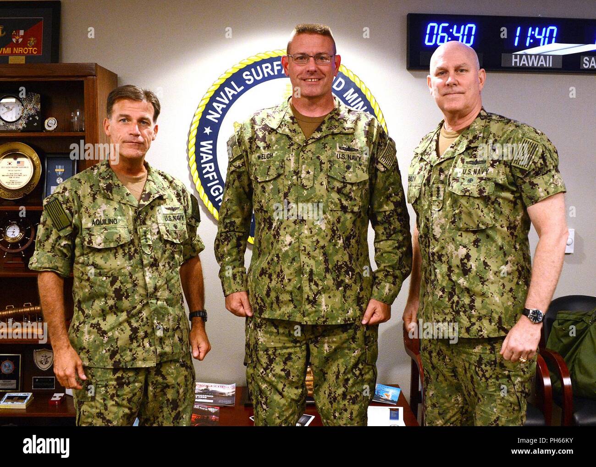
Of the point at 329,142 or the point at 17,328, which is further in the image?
the point at 17,328

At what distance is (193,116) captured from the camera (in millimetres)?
3131

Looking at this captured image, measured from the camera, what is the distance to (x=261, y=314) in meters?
1.92

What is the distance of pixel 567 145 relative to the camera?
320 centimetres

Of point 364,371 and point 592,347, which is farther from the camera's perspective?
point 592,347

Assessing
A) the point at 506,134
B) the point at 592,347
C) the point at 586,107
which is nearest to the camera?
the point at 506,134

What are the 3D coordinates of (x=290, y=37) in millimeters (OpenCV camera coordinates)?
(-26, -725, 1932)

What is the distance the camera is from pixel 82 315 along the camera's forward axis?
189 centimetres

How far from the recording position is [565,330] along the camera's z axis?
2.74 m

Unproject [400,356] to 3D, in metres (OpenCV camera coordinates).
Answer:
(0.65, 0.78, 3.30)

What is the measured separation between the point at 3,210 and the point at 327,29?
230 centimetres

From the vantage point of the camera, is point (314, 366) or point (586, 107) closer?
point (314, 366)

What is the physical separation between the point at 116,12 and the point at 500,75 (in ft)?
7.68

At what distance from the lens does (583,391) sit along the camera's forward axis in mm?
2604

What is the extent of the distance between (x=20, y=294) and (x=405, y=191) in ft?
8.13

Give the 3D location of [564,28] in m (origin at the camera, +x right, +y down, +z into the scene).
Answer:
(1.59, -1.22, 3.12)

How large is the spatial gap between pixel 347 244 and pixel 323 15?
70.4 inches

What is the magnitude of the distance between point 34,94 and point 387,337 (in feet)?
8.43

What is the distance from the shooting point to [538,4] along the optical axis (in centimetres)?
314

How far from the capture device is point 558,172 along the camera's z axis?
1728 millimetres

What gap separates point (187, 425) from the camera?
199 centimetres

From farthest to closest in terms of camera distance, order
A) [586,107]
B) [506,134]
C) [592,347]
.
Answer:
1. [586,107]
2. [592,347]
3. [506,134]

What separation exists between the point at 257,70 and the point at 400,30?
0.89 m
